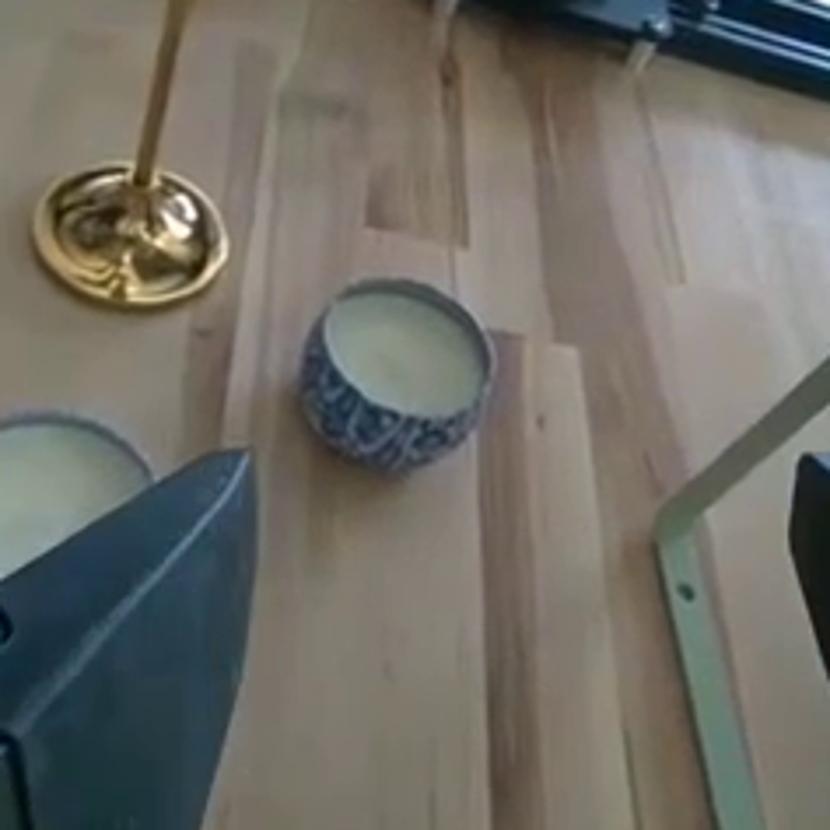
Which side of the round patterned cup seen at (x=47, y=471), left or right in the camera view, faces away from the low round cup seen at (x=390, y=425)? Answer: Left
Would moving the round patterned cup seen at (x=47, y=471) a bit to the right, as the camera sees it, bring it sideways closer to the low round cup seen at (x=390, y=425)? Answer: Yes
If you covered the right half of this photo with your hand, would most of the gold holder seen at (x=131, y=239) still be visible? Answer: Yes
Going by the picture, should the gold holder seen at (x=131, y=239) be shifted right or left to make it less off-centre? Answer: Right
